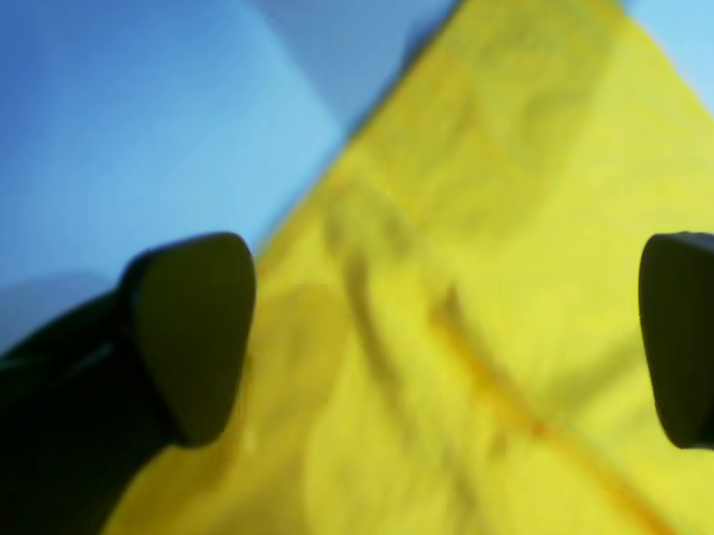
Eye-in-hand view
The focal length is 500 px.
[request] Report the depth value at the t-shirt @ column 503, row 189.
[reply] 25.0 centimetres.
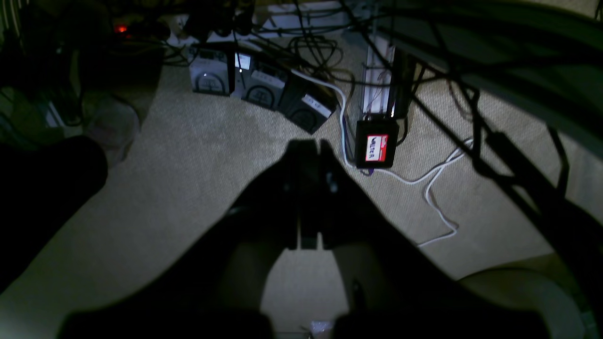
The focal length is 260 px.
[request] Report the depth value at the point at column 199, row 195.
[reply] 77.3 centimetres.
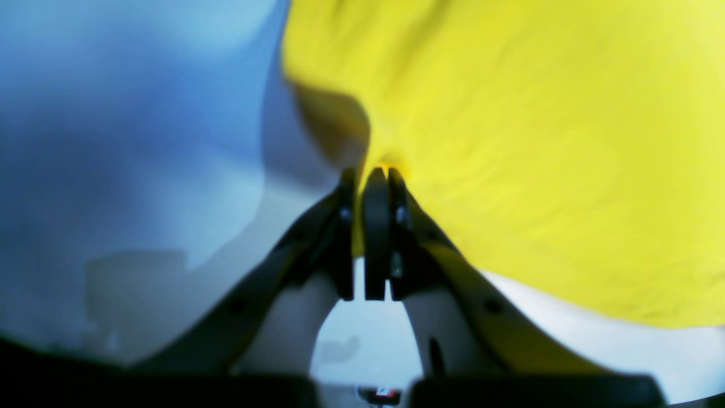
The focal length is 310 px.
[request] Report the depth value at the point at column 157, row 313.
[reply] 17.9 centimetres.
